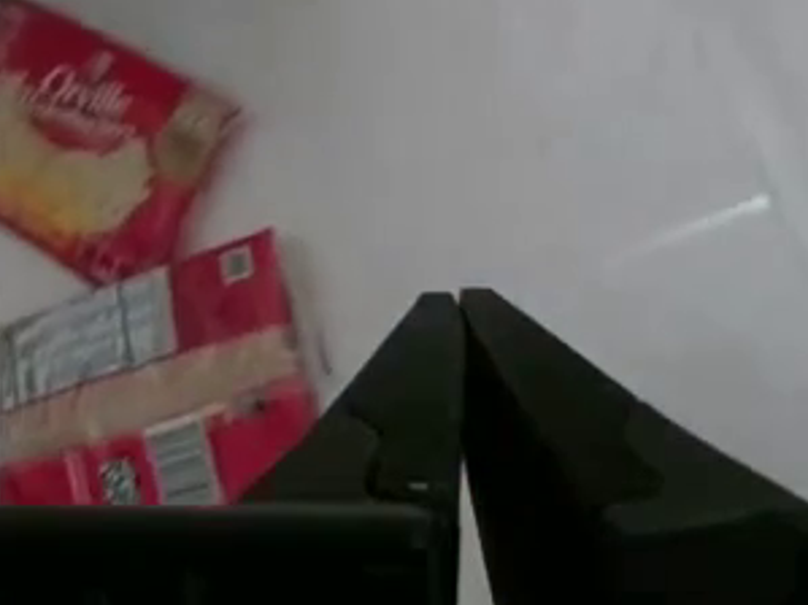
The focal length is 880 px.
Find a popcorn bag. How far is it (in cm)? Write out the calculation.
Position in the image: (77, 133)
Edge pixels: (26, 237), (129, 47)
Size in pixels = √((129 - 26)² + (237 - 47)²) = 216 px
Physical size ≈ 10.2 cm
Distance from the camera = focal length × physical size / size in pixels = 880 × 10.2 / 216 = 41.6 cm
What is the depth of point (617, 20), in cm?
34.6
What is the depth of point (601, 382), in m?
0.078
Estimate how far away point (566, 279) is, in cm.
33.2
